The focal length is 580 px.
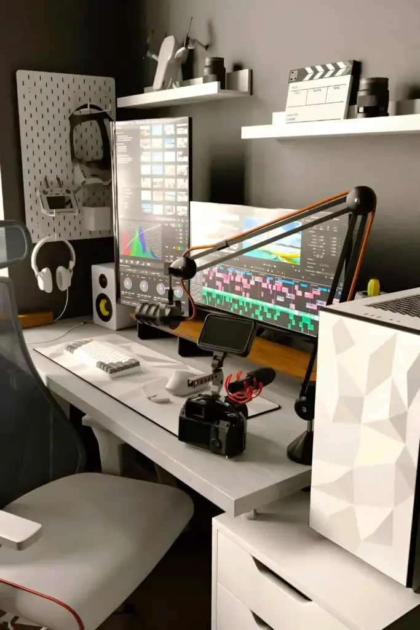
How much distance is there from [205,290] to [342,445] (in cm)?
99

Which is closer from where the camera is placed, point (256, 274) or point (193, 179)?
point (256, 274)

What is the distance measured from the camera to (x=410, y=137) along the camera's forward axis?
1509 millimetres

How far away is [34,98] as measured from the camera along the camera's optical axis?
2240 millimetres

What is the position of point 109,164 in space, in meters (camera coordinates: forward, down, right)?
(2.44, -0.64, -0.43)

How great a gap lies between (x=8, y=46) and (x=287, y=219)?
1.59m

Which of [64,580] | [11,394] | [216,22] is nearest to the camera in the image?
[64,580]

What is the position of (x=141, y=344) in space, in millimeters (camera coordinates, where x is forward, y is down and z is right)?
(2070, 105, -248)

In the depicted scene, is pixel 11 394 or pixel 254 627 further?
pixel 11 394

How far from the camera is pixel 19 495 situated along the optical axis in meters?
1.55

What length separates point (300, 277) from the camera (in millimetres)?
1636

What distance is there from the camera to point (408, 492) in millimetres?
933

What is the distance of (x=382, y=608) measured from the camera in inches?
38.0

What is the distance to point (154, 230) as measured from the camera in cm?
207

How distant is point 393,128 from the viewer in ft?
4.47

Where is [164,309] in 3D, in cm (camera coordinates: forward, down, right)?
(127, -1, -10)

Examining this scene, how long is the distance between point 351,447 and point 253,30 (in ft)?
4.82

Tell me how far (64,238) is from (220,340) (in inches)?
52.5

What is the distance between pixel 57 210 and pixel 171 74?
2.28ft

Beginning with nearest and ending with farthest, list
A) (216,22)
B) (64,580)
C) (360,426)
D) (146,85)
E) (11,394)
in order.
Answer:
(360,426) → (64,580) → (11,394) → (216,22) → (146,85)

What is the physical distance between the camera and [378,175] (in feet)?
5.29

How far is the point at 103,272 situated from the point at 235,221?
74 cm

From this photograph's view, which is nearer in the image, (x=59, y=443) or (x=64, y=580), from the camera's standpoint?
(x=64, y=580)
